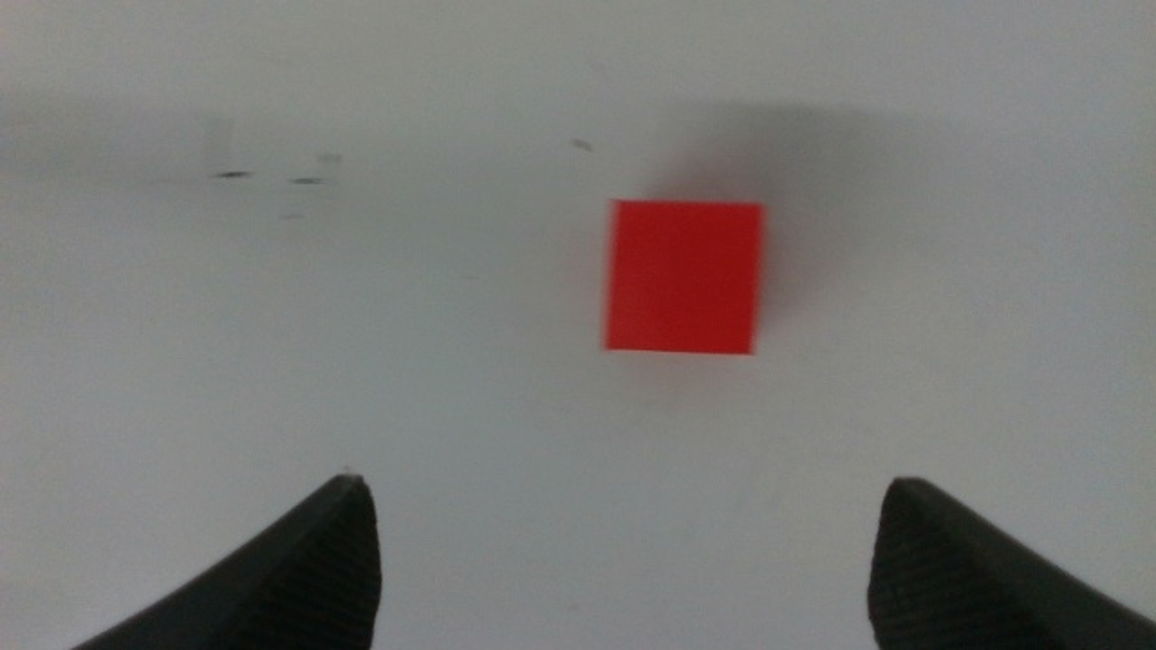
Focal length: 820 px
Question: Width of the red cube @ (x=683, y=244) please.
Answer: About 4.7 cm.

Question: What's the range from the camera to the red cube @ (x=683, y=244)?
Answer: About 26.5 cm.

